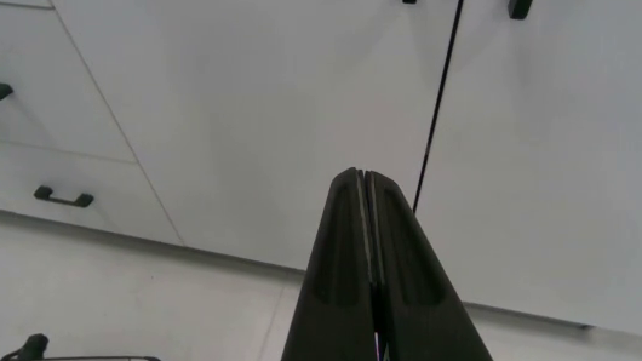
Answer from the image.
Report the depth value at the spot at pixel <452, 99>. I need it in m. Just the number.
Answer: 0.395
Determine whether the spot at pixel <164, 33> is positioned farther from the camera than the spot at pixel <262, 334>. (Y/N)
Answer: N
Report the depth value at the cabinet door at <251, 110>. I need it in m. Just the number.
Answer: 0.461
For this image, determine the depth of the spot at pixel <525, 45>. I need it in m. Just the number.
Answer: 0.340
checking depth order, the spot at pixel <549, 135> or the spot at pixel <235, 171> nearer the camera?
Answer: spot at pixel <549, 135>
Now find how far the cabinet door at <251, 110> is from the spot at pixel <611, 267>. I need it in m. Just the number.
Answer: 0.537
